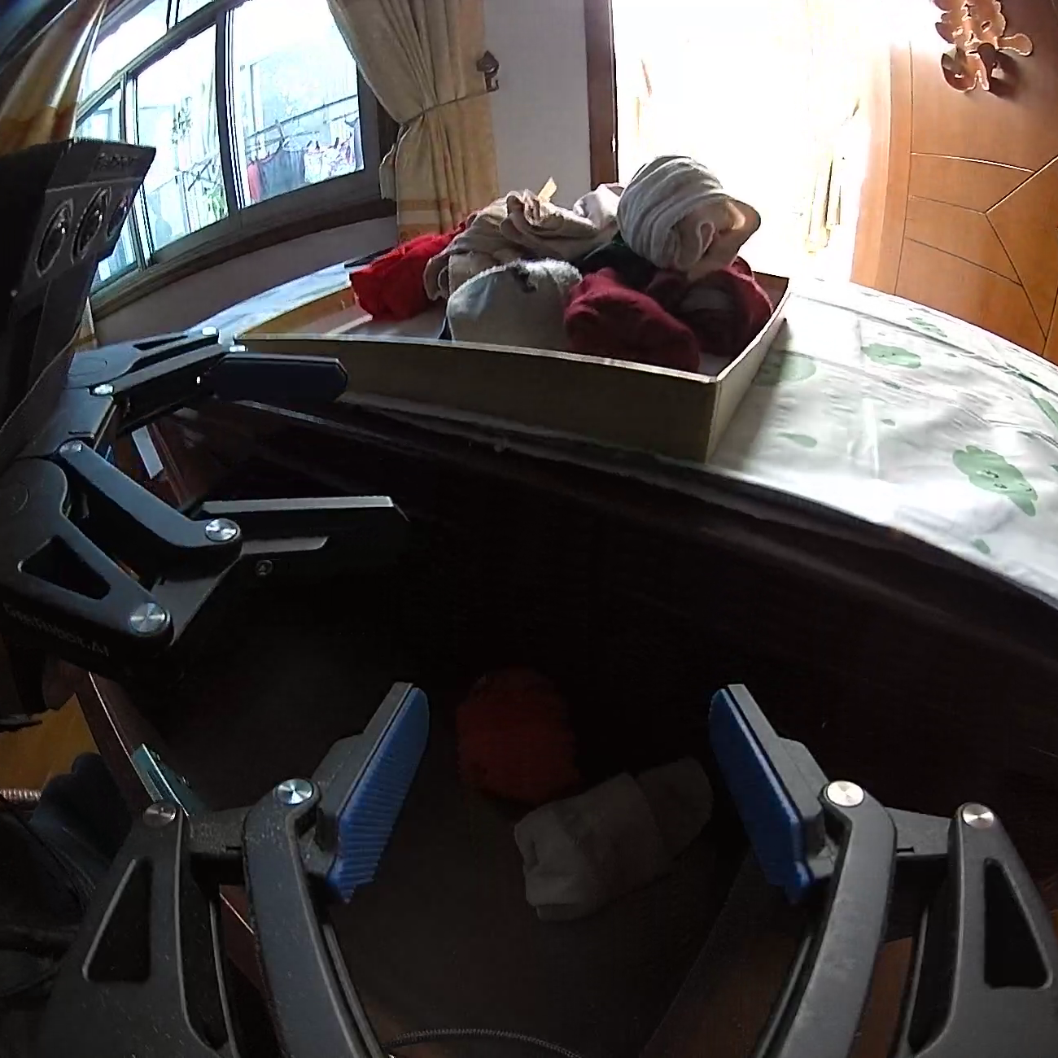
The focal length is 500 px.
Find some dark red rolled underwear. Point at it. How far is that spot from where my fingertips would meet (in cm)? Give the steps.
Where the fingertips would meet: pixel (567, 699), depth: about 12.9 cm
Dark red rolled underwear: pixel (517, 745), depth: about 21.2 cm
Forward = object depth - fingertip depth = 21.2 - 12.9 = 8.3 cm
Right of the fingertips: about -2.1 cm
Down from the fingertips: about 4.5 cm
Distance = sqrt(forward^2 + right^2 + down^2) = sqrt(8.3^2 + (-2.1)^2 + 4.5^2) = 9.7 cm
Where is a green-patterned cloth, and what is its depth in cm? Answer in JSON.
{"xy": [968, 440], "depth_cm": 17.6}
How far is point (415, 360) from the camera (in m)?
0.19
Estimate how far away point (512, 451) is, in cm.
17.4
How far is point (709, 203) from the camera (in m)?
0.19
